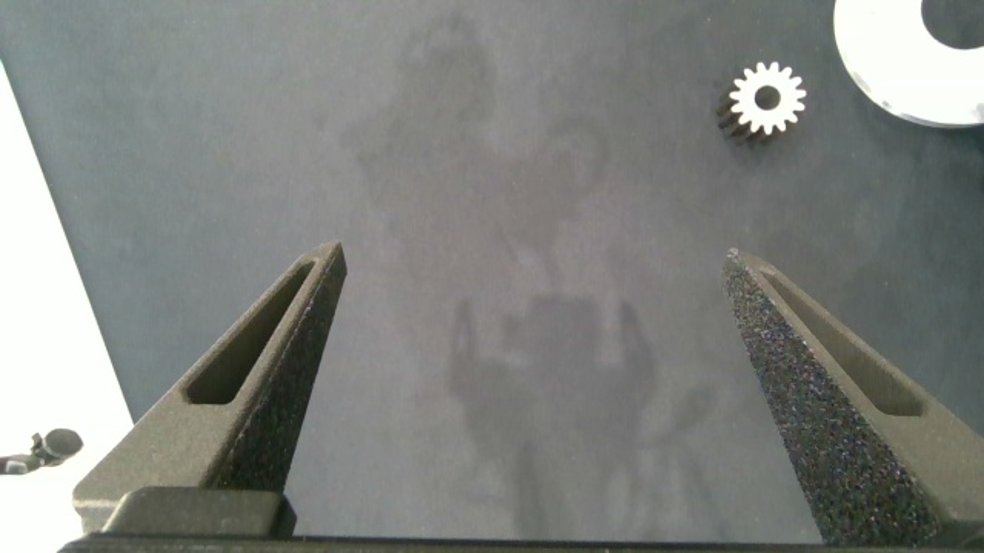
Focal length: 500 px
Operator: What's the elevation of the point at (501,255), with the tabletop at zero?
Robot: 0.000 m
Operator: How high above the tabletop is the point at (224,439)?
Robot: 0.260 m
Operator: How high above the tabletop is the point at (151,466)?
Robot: 0.264 m
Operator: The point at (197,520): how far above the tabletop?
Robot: 0.271 m
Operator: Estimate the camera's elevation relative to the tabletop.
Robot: 0.326 m
